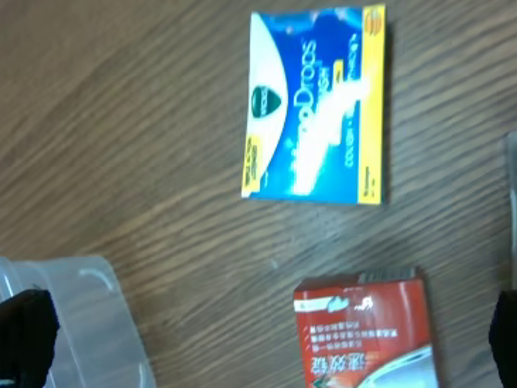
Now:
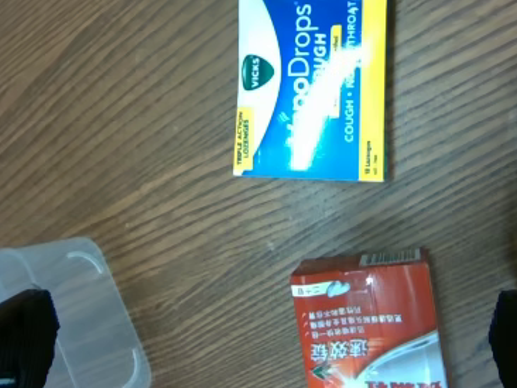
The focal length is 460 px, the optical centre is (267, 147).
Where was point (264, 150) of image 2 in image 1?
[271, 173]
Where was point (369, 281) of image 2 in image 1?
[367, 297]
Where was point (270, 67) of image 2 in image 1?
[277, 97]
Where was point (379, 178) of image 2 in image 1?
[376, 201]
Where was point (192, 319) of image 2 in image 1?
[198, 335]
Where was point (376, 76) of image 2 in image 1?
[374, 108]
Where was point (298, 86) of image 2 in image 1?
[303, 115]
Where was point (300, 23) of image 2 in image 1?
[305, 58]
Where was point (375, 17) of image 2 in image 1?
[373, 54]
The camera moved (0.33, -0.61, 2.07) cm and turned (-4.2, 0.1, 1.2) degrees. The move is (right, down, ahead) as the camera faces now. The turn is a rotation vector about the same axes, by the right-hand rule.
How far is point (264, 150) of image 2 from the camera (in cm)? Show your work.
Match in image 1: (271, 173)
Lens distortion: small
Corrected for the turn = (271, 173) rotated by (4.2, -0.1, -1.2) degrees = (270, 139)
Parallax in y = 139 - 150 = -11 px
Pixels from centre = 139 - 147 = -8 px
Depth = (focal length × move down - pixels from centre × move ahead) / parallax = (460 × (-0.61) - (-8) × 2.07) / (-11) = (-280.6 - (-16.56)) / (-11) = -264.04 / (-11) = 24.0 cm
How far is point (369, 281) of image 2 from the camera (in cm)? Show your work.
Match in image 1: (367, 297)
Lens distortion: small
Corrected for the turn = (367, 297) rotated by (4.2, -0.1, -1.2) degrees = (367, 258)
Parallax in y = 258 - 281 = -23 px
Pixels from centre = 258 - 147 = 111 px
Depth = (focal length × move down - pixels from centre × move ahead) / parallax = (460 × (-0.61) - 111 × 2.07) / (-23) = (-280.6 - 229.77) / (-23) = -510.37 / (-23) = 22.2 cm
